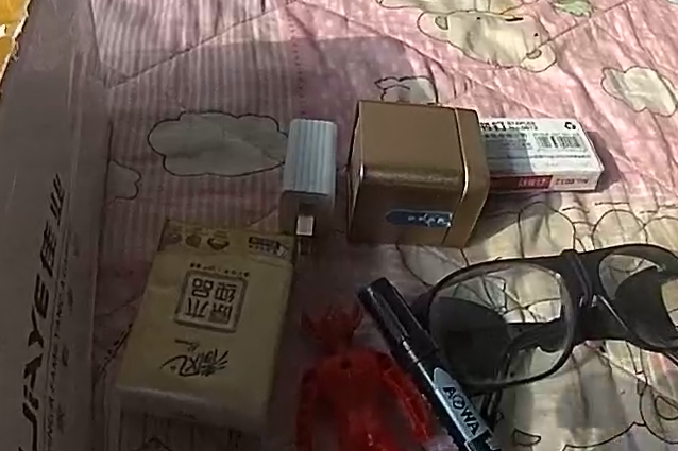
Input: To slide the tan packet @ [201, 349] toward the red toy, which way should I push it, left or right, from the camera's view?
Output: Right
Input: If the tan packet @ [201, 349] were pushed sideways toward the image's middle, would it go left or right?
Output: Right
